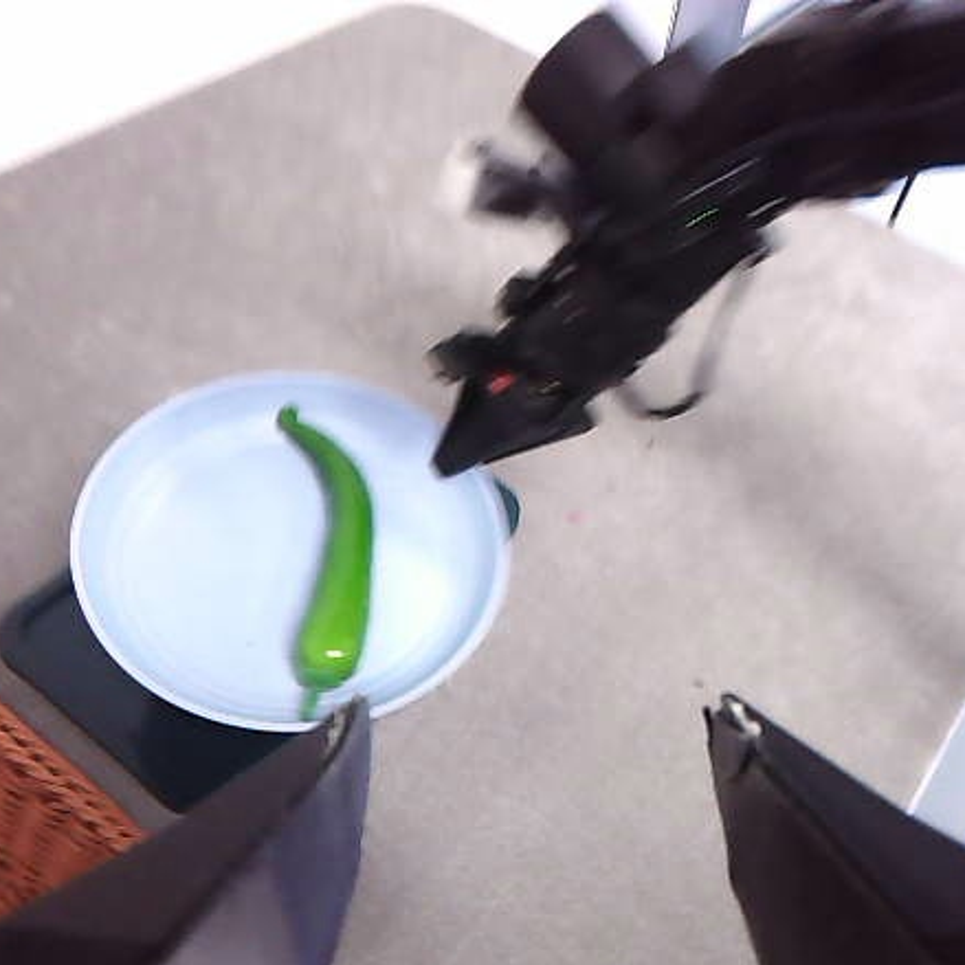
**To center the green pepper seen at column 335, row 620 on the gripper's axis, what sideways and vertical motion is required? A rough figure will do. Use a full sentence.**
In the gripper's frame, pointing the fingers straight at the green pepper seen at column 335, row 620 calls for a shift of 10 centimeters left and 14 centimeters down.

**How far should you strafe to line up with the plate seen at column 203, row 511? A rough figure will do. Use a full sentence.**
The side offset from the fingertips to the plate seen at column 203, row 511 works out to 17 centimeters left.

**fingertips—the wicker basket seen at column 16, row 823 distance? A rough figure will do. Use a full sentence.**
The straight-line distance between the gripper tips and the wicker basket seen at column 16, row 823 is 39 centimeters.

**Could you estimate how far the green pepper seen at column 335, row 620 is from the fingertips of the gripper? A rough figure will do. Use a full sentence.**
The Euclidean distance from the gripper fingertips to the green pepper seen at column 335, row 620 is 36 centimeters.

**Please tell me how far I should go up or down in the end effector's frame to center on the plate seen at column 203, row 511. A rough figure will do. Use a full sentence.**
The up/down move of the end effector in its own frame that lines it up with the plate seen at column 203, row 511 is 10 centimeters down.

